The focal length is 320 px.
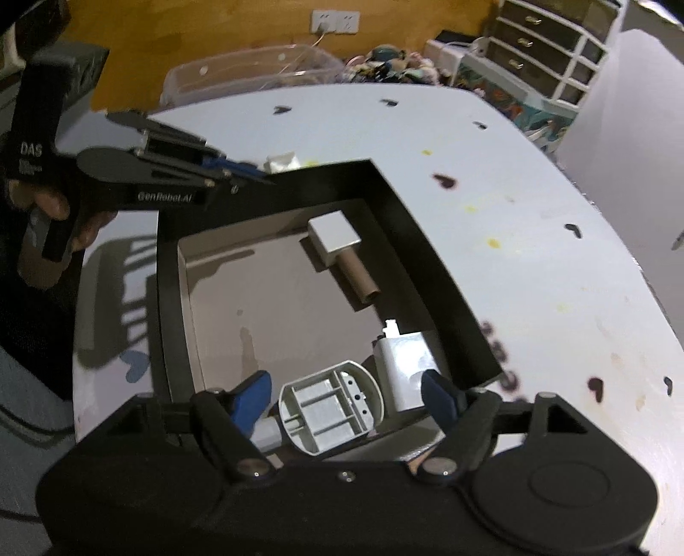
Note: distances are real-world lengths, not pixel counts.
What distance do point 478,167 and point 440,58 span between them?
0.889 meters

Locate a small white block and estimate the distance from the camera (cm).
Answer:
[334,233], 26.7 cm

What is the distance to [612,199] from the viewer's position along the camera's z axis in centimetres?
76.1

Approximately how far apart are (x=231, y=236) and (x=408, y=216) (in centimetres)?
15.4

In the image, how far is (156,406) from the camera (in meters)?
0.075

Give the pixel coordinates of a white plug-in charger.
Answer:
[404, 364]

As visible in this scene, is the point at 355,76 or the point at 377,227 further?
the point at 355,76

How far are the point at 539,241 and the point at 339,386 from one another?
0.299 meters

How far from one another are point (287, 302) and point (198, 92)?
0.499 metres

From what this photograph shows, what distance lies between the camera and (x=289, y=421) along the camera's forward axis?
183mm

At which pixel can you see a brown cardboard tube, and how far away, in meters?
[357,276], 0.252 meters

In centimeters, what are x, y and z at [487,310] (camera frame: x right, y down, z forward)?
(12.7, 1.3, 27.2)

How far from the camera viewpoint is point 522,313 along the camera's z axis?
0.905 ft

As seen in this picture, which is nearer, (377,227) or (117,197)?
(117,197)

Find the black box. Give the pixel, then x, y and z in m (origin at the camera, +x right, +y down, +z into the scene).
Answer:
[411, 223], at (0.045, -0.054, 0.225)

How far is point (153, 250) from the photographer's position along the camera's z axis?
26.9 centimetres

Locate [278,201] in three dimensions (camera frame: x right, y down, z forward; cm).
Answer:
(-6.0, -8.1, 25.7)

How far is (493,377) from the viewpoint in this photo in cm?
17.1

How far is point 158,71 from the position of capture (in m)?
0.713

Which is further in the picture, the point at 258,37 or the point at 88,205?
the point at 258,37

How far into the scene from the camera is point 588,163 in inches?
31.79

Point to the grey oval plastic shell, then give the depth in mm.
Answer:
(331, 413), 193 mm
